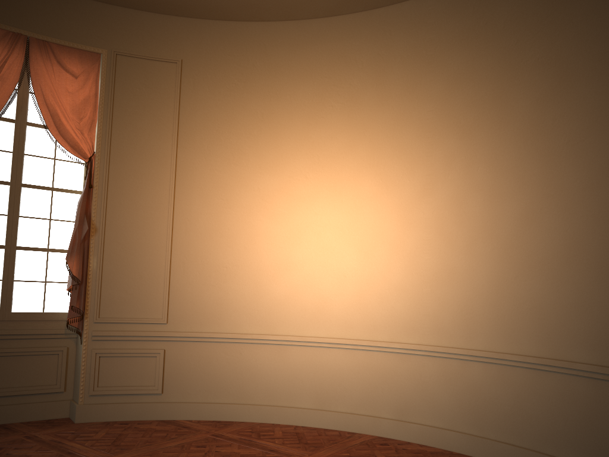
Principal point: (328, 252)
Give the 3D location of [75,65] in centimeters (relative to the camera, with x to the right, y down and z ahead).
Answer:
(-257, -190, 535)

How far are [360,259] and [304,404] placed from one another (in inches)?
61.5

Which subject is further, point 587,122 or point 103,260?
point 103,260

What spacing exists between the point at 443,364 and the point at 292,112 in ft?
9.85

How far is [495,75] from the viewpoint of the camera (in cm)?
460

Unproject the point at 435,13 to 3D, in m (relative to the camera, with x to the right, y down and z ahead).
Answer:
(1.02, -2.30, 5.07)

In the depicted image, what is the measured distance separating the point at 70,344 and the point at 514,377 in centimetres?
429

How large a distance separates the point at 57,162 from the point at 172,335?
6.96 feet

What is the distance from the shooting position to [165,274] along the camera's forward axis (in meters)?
5.46

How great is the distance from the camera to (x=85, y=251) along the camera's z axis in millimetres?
5212

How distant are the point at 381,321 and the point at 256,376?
1433 mm

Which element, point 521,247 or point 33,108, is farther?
point 33,108

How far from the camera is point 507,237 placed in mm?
4399

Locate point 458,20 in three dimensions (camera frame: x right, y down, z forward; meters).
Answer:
(1.21, -2.16, 4.91)

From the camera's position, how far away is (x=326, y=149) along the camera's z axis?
5.49 metres

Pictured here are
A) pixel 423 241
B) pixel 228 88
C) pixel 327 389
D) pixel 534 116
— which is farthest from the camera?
pixel 228 88

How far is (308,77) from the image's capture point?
18.4 feet

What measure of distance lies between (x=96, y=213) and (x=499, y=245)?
12.8ft

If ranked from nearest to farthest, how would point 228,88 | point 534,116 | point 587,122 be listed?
point 587,122, point 534,116, point 228,88

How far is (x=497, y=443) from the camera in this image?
4283mm

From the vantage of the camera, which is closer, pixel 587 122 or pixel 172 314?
pixel 587 122

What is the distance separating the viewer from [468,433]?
4514 millimetres

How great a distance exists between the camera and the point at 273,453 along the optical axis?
434 centimetres
